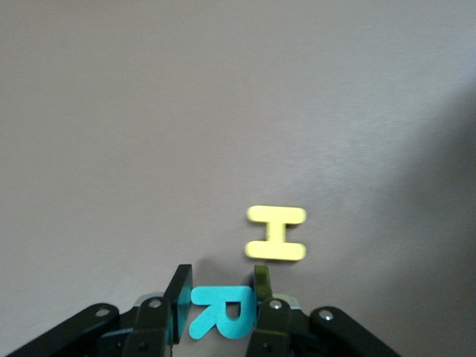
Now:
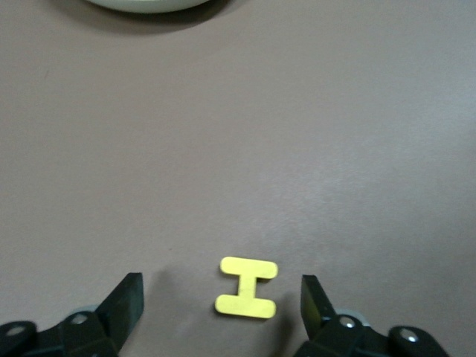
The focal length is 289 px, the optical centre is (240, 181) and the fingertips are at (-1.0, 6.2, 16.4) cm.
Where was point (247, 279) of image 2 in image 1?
[275, 225]
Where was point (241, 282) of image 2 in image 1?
[270, 229]
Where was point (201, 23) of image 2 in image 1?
out of view
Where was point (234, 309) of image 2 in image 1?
[264, 254]
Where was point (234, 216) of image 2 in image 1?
[259, 166]
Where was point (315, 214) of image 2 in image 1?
[342, 158]
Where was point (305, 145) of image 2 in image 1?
[328, 88]
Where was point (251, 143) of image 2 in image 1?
[271, 91]
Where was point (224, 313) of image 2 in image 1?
[255, 258]
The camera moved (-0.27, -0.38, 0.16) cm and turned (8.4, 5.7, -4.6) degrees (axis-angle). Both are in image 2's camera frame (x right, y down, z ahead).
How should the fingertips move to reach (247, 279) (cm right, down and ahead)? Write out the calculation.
Match in image 1: (275, 225)
Lens distortion: small
With the camera's turn undone = (275, 225) rotated by (-8.4, -5.7, 4.6) degrees = (241, 271)
Parallax in y = 271 − 279 = -8 px, too small to triangulate
Depth by eye ≈ 15.6 cm
Right of the camera = (x − centre x) × depth / focal length = (247 − 240) × 15.6 / 289 = 0.4 cm
Down from the camera = (y − centre y) × depth / focal length = (279 − 181) × 15.6 / 289 = 5.3 cm
From the fingertips = (right, down, depth) − fingertips = (0.4, 5.3, 15.6) − (-1.0, 6.2, 16.4) = (1.4, -0.9, -0.8) cm
Is that point where the fingertips would close? yes
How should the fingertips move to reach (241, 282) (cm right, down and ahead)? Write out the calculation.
Match in image 1: (270, 229)
Lens distortion: small
With the camera's turn undone = (270, 229) rotated by (-8.4, -5.7, 4.6) degrees = (236, 275)
Parallax in y = 275 − 282 = -7 px, too small to triangulate
Depth by eye ≈ 15.5 cm
Right of the camera = (x − centre x) × depth / focal length = (241 − 240) × 15.5 / 289 = 0.1 cm
Down from the camera = (y − centre y) × depth / focal length = (282 − 181) × 15.5 / 289 = 5.4 cm
From the fingertips = (right, down, depth) − fingertips = (0.1, 5.4, 15.5) − (-1.0, 6.2, 16.4) = (1.1, -0.8, -0.9) cm
Is that point where the fingertips would close? yes
